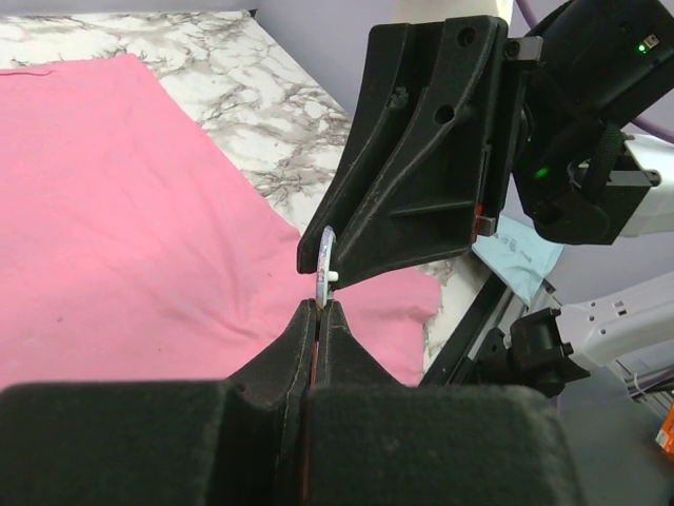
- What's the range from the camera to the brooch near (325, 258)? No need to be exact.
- 14 centimetres
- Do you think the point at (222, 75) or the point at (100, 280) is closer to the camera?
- the point at (100, 280)
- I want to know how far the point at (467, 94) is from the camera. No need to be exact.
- 16 centimetres
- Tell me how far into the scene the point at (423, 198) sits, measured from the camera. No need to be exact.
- 18 centimetres
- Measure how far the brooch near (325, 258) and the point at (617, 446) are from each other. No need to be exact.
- 72 centimetres
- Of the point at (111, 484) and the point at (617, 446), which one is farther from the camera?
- the point at (617, 446)
